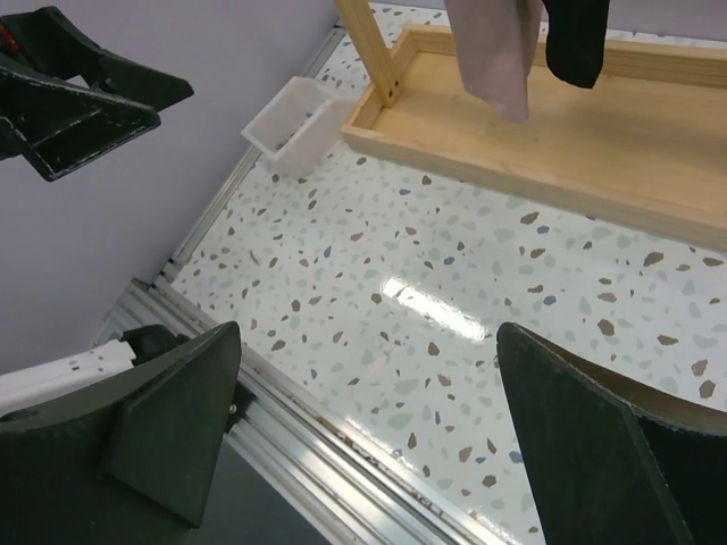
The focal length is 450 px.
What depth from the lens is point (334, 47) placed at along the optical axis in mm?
928

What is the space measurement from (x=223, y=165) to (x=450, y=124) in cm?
47.4

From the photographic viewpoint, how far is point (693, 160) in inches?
21.69

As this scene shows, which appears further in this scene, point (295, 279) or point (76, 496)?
point (295, 279)

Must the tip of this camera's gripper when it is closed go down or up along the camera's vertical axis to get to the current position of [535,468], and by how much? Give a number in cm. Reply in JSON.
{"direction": "down", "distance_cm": 3.1}

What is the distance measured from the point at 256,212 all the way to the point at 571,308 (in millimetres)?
553

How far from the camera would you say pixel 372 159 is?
75.8 cm

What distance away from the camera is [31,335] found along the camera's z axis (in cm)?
76.1

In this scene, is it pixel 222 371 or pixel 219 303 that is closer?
pixel 222 371

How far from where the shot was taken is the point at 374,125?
0.78m

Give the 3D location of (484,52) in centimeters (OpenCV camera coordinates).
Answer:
(10.2, -20.6, 40.3)

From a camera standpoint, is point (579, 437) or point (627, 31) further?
point (627, 31)

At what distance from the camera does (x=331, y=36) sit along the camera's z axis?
3.132 ft

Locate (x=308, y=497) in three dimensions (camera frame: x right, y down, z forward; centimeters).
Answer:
(-8.4, 28.6, 58.1)

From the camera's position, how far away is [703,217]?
48.0 centimetres

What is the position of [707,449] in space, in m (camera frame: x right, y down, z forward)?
(0.043, 0.022, 0.057)

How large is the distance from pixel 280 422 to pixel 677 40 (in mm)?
784

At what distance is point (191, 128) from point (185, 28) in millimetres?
166

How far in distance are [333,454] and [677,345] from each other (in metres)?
0.43

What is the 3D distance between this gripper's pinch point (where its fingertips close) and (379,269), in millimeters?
523

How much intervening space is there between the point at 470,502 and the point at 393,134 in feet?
1.84

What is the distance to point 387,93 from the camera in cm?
75.5

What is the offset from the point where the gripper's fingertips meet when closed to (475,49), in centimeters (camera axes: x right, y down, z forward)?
(9.4, -22.6, 25.2)

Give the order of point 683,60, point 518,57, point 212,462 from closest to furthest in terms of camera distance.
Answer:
1. point 212,462
2. point 518,57
3. point 683,60

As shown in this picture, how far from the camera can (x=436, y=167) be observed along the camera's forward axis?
676 mm

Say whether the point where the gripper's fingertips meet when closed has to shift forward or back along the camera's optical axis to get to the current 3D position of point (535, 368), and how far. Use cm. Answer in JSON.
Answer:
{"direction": "back", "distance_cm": 3.3}

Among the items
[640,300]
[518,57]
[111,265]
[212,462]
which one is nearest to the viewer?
[212,462]
